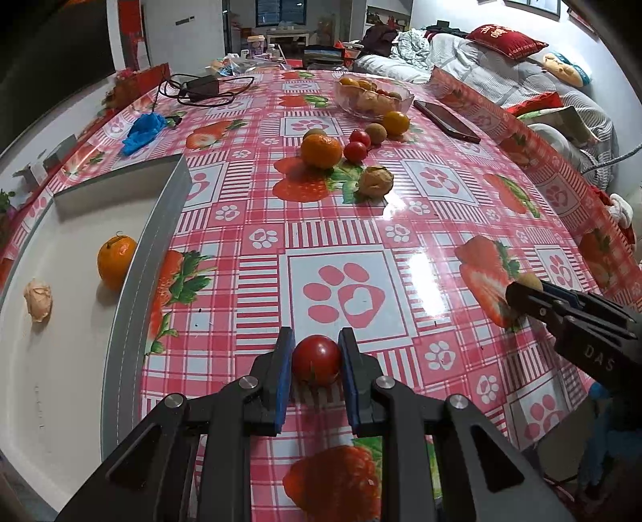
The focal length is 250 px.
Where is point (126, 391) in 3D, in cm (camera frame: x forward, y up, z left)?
(8.5, -5.8, 9.3)

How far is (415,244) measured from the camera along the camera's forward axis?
0.169 metres

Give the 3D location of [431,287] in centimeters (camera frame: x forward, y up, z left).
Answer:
(14.8, -0.9, -7.6)

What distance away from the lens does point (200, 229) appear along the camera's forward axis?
0.169 metres

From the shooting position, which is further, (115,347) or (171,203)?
(171,203)

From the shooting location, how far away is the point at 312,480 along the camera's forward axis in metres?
0.086

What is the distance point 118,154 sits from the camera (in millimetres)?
260

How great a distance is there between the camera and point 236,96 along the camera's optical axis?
1.207ft

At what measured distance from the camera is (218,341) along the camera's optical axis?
0.125 metres

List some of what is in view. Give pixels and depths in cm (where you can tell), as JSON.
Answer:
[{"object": "pale husked fruit", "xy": [38, 299]}, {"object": "desk", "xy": [441, 209], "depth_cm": 19.4}, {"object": "white tray", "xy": [133, 257], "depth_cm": 11.0}, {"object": "red cherry tomato", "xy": [316, 359], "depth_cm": 10.6}]

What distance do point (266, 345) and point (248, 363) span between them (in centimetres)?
1.3

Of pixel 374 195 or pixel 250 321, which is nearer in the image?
pixel 250 321

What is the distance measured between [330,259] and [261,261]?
1.75 inches

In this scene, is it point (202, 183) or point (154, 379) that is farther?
point (202, 183)

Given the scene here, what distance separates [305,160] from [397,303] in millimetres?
146

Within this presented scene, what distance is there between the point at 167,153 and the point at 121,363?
0.264 metres

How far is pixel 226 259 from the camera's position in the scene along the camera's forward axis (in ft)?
0.508

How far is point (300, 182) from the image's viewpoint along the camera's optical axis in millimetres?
203
